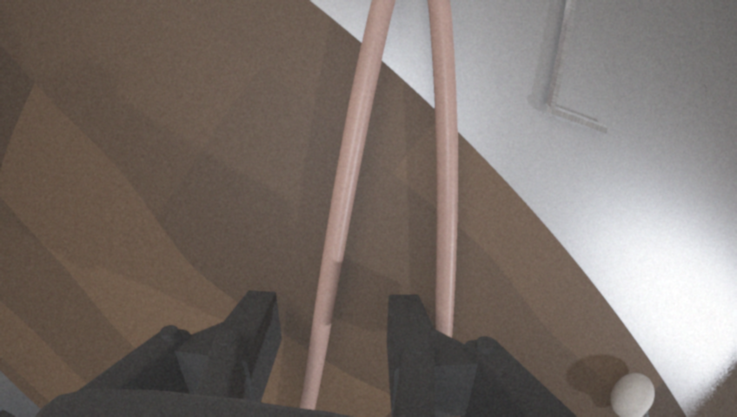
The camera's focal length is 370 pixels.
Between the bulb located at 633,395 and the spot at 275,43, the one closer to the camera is the spot at 275,43.
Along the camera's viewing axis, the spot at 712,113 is 87 mm out.
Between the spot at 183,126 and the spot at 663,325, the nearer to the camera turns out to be the spot at 183,126.
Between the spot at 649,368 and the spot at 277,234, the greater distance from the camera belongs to the spot at 649,368.
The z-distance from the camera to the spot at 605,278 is 105 mm.
